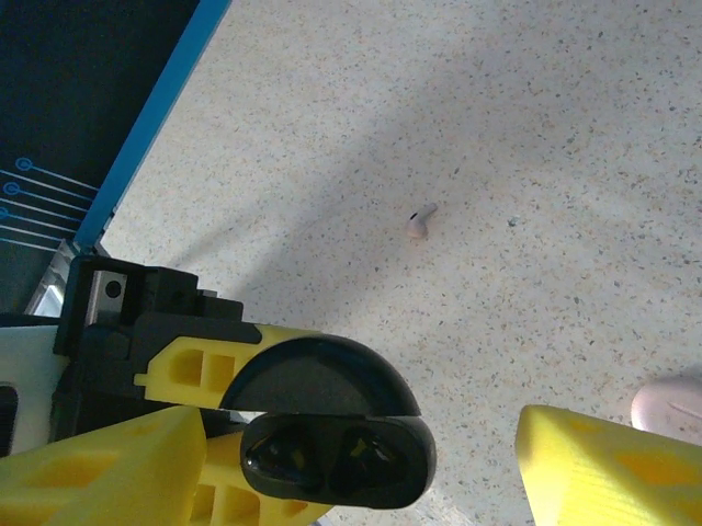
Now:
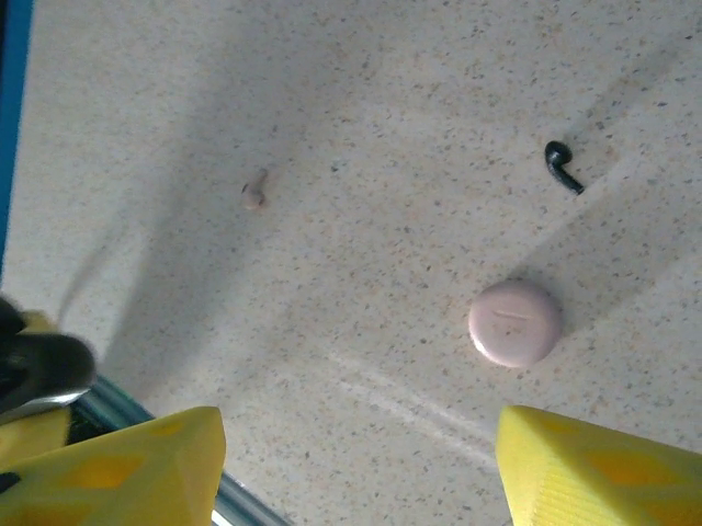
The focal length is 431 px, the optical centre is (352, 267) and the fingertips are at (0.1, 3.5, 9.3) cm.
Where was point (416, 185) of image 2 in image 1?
[597, 262]
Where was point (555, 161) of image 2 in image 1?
out of view
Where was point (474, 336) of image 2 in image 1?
[637, 421]
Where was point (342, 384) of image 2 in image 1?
[462, 429]
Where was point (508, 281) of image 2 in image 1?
[680, 377]
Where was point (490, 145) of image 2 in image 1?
[689, 246]
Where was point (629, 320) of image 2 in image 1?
out of view
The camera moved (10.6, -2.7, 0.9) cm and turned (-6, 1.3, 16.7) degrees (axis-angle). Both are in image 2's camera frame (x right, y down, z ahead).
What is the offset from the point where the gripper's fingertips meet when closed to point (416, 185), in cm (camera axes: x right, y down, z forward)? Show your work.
In image 1: (597, 262)
Lens distortion: small
Corrected for the turn = (597, 262) rotated by (6, -1.3, -16.7) degrees = (570, 148)
Disparity in x = 570 − 416 = 154 px
Pixels from centre = 570 − 352 = 218 px
Depth = (focal length × move right − pixels from centre × move ahead) ÷ disparity = (431 × 10.6 − 218 × 0.9) ÷ 154 = (4568.6 − 196.2) ÷ 154 = 4372.4 ÷ 154 = 28.4 cm
Right of the camera = (x − centre x) × depth ÷ focal length = (416 − 352) × 28.4 ÷ 431 = 4.2 cm
Down from the camera = (y − centre y) × depth ÷ focal length = (185 − 267) × 28.4 ÷ 431 = -5.4 cm
Offset = (right, down, depth) − fingertips = (4.2, -5.4, 28.4) − (0.1, 3.5, 9.3) = (4.1, -8.9, 19.1) cm
Between the fingers? no
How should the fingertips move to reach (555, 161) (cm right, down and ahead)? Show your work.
In image 1: out of view, so can't triangulate
Depth by eye ≈ 23.4 cm
Right of the camera = (x − centre x) × depth ÷ focal length = (555 − 352) × 23.4 ÷ 431 = 11.0 cm
Down from the camera = (y − centre y) × depth ÷ focal length = (161 − 267) × 23.4 ÷ 431 = -5.8 cm
Offset = (right, down, depth) − fingertips = (11.0, -5.8, 23.4) − (0.1, 3.5, 9.3) = (10.9, -9.3, 14.1) cm
Between the fingers? no
